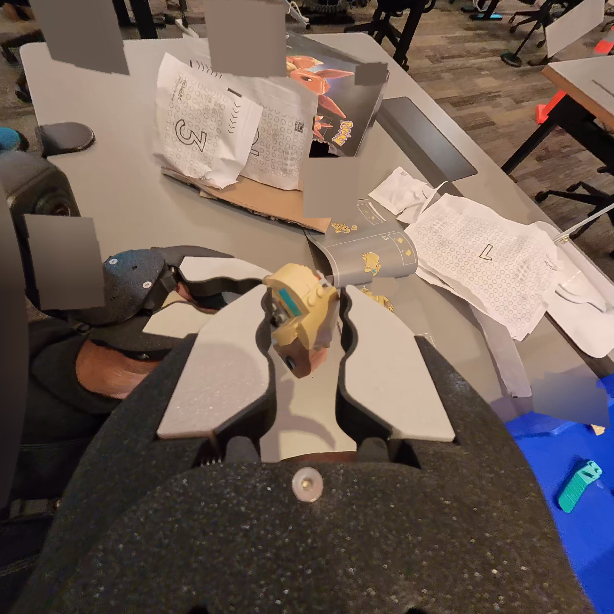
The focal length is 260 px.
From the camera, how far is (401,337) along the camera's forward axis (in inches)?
3.65

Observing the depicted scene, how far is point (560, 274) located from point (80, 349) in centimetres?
64.4

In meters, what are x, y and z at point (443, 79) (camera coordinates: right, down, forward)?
(1.305, -2.174, 2.465)

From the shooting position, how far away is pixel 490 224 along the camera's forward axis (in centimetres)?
40.0

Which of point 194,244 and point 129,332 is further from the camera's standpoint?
point 194,244

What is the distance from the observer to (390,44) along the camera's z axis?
251.8 centimetres

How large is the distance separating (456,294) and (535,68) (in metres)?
4.456

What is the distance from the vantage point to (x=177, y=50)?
517 mm

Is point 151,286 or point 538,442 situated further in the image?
point 538,442

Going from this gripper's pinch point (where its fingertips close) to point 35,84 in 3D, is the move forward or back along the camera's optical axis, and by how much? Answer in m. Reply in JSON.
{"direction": "forward", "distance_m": 0.271}

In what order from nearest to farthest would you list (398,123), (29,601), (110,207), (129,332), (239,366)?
1. (29,601)
2. (239,366)
3. (129,332)
4. (110,207)
5. (398,123)

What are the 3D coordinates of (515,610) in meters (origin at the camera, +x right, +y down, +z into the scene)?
(0.030, 0.043, 0.037)

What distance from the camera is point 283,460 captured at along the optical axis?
0.863 ft

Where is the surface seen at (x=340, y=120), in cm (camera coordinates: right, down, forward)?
(5.0, -28.1, 38.7)

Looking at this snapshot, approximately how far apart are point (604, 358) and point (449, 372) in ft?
1.649

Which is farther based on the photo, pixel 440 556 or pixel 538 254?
pixel 538 254

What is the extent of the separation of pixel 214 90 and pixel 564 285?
58.6cm

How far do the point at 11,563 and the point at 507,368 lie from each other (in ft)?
1.536

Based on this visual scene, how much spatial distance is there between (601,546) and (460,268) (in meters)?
0.340

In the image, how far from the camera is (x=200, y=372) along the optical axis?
3.06 inches

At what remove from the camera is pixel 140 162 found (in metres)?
0.387

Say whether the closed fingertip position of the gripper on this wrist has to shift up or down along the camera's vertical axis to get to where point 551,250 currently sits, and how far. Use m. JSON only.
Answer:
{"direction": "up", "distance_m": 0.076}

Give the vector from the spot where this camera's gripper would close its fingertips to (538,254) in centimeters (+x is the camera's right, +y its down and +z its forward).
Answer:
(34.0, -6.7, 23.4)

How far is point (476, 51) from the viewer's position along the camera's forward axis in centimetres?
285.6

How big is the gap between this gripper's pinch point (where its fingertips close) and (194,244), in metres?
0.264

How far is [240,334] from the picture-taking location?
9.2 centimetres

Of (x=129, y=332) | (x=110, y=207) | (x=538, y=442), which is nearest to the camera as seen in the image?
(x=129, y=332)
